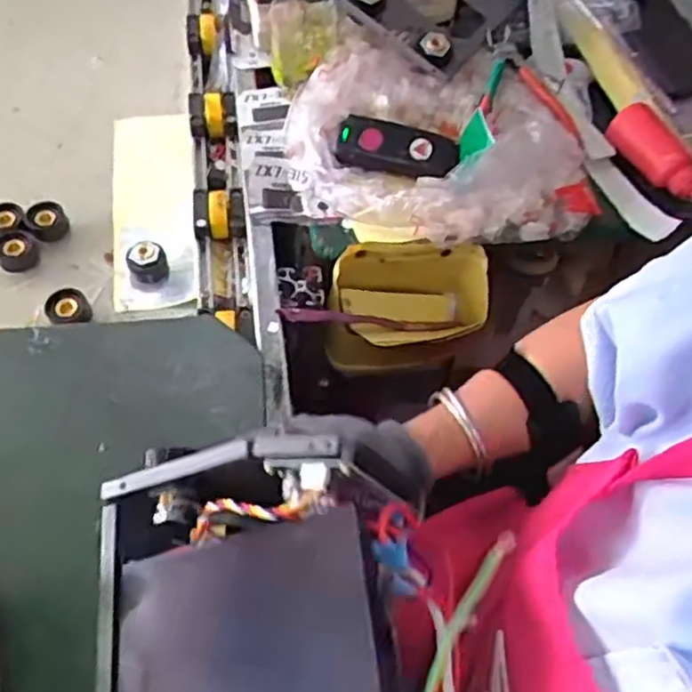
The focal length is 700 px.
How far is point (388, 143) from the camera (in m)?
0.668
